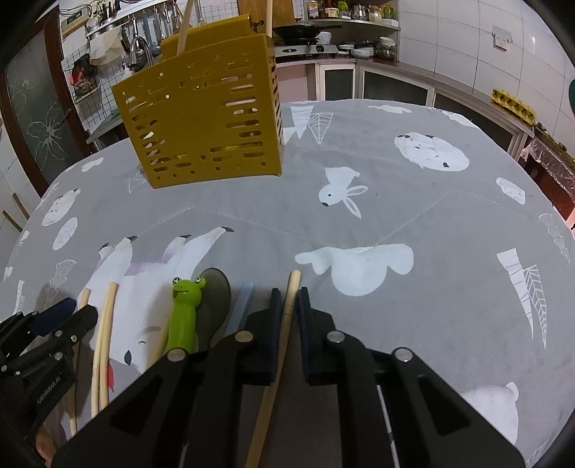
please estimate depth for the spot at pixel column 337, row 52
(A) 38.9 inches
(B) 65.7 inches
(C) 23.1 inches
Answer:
A
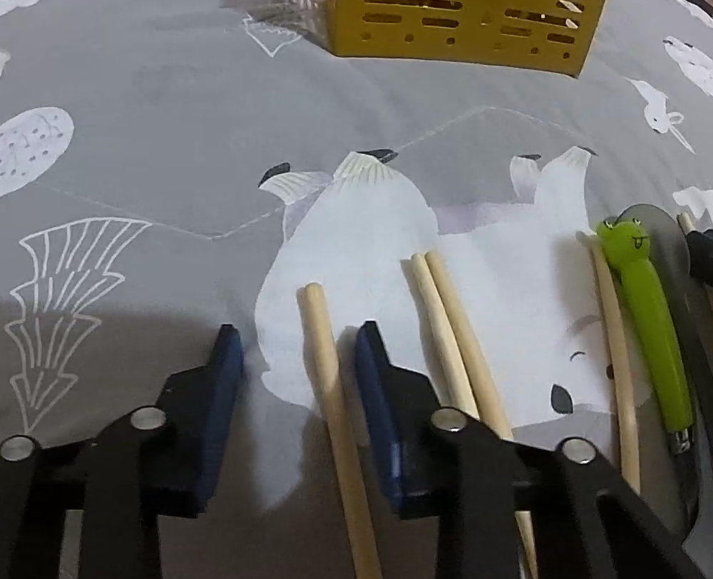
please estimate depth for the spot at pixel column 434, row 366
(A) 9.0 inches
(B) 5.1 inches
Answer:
B
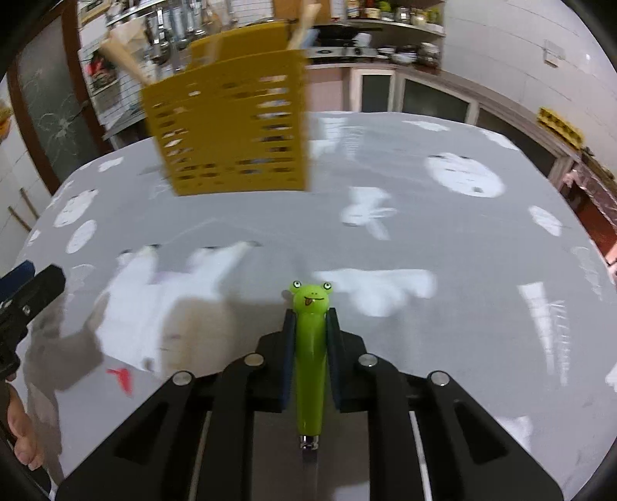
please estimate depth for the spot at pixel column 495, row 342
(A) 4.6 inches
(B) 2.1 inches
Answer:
A
